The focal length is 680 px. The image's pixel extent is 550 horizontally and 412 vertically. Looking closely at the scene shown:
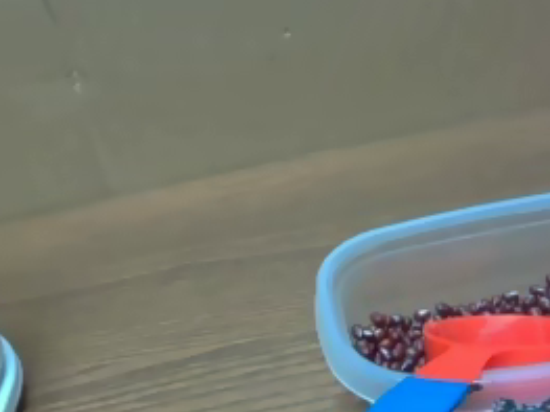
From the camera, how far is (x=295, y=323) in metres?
0.42

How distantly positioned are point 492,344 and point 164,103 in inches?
14.98

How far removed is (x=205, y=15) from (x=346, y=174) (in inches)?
6.93

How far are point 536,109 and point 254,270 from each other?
0.971 ft

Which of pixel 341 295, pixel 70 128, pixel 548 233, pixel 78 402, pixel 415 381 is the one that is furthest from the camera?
pixel 70 128

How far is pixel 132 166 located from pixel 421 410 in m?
0.45

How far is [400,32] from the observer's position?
1.910 ft

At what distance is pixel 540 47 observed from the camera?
0.59m

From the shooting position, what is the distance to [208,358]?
400 mm

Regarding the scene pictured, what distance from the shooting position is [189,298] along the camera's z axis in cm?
46.0

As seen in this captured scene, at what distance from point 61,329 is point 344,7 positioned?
340mm

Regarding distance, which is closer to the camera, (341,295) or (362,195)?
(341,295)

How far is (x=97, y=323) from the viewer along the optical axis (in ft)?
1.49

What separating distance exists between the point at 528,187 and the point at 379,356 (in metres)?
0.24

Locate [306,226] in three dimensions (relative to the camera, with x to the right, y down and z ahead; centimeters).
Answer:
(2.1, 1.5, 51.4)

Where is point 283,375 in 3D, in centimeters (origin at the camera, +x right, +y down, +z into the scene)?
(0.3, 9.2, 37.8)

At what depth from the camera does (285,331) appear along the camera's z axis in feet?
1.35

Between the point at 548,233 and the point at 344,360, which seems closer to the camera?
the point at 344,360

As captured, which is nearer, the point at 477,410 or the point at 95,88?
the point at 477,410

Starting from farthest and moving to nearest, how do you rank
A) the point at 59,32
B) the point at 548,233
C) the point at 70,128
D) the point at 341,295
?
the point at 70,128, the point at 59,32, the point at 548,233, the point at 341,295

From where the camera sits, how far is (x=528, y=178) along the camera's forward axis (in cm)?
51.4

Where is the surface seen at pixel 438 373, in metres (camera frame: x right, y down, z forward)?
(0.055, 0.058, 0.252)

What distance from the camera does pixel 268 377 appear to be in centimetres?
37.8
